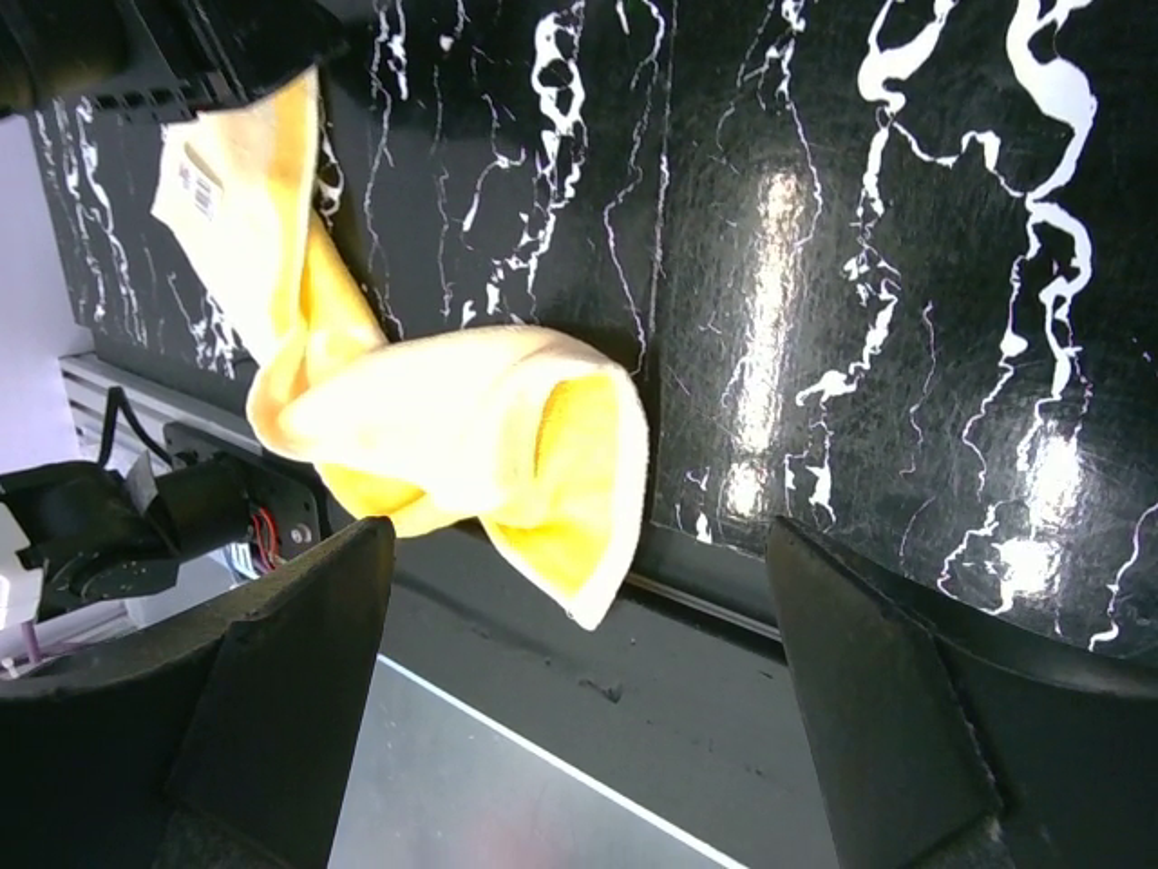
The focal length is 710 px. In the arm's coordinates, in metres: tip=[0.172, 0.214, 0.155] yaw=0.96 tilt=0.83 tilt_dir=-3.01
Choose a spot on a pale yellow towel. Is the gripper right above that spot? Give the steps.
Pale yellow towel: at (512, 426)
Spot straight below the gripper: (816, 401)
Offset right in the picture: about -0.119 m
Offset up in the picture: about -0.021 m
Picture right, in the arm's axes = (cos(yaw), sin(yaw)) = (cos(0.96), sin(0.96)) = (0.574, 0.819)
Picture up, in the arm's axes = (-sin(yaw), cos(yaw)) = (-0.819, 0.574)
Move = offset right * picture right + offset up * picture up = -0.119 * (0.574, 0.819) + (-0.021) * (-0.819, 0.574) = (-0.051, -0.110) m
Goal = tip + move = (0.172, 0.214) + (-0.051, -0.110) = (0.121, 0.104) m
Length of the move = sqrt((-0.051)^2 + (-0.110)^2) = 0.121 m
Lined up (within 0.02 m)? 0.121 >= 0.02, so no
